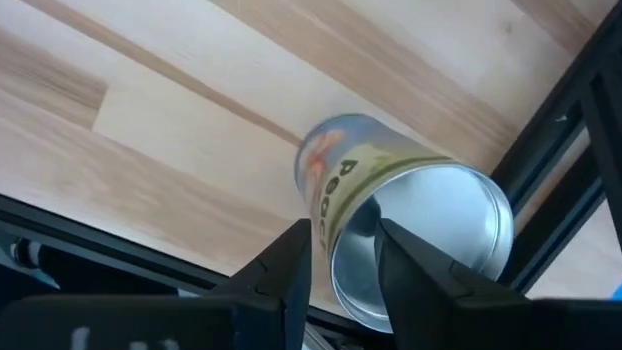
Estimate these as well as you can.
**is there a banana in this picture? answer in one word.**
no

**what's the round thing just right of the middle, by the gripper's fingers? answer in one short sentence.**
it's an open metal can.

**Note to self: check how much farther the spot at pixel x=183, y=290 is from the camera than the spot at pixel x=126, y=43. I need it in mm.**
29 mm.

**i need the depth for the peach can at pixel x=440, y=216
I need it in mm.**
108 mm.

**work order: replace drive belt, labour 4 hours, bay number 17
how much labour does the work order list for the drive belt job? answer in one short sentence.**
the work order lists 4 hours of labour.

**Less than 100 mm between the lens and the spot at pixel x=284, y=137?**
No.

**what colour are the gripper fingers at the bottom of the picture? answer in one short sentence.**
the gripper fingers are black.

